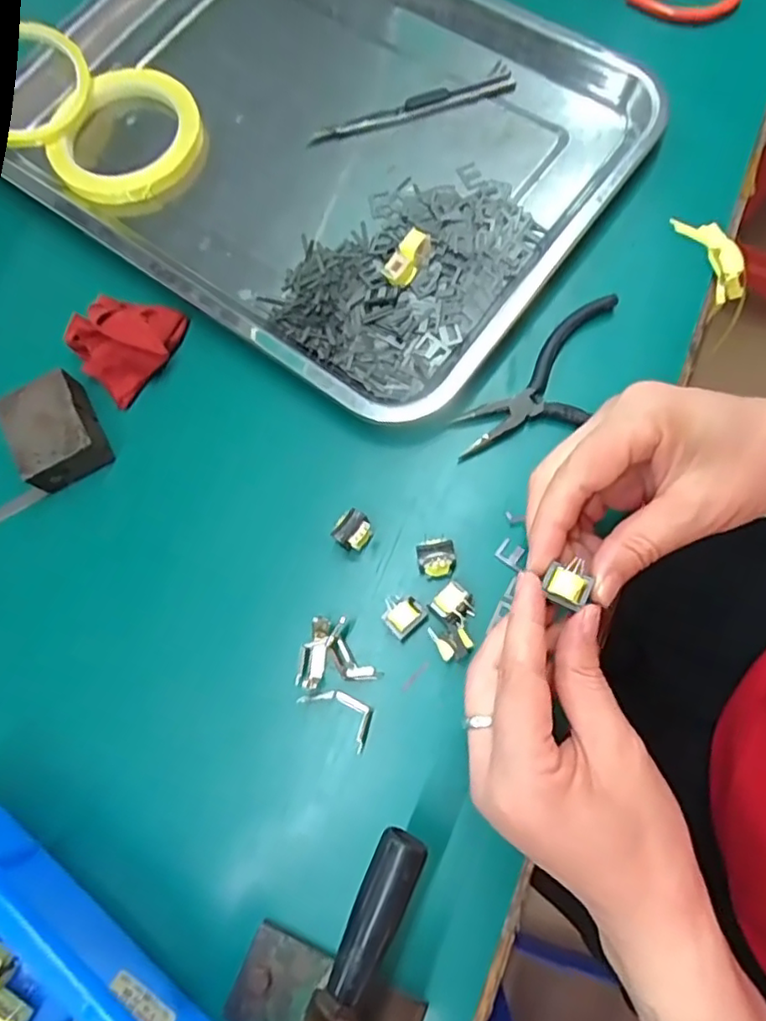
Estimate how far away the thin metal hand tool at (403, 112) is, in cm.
40.7
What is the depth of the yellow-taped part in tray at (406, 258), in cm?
35.6
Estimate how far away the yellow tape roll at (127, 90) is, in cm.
41.3
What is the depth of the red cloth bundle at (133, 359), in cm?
35.3
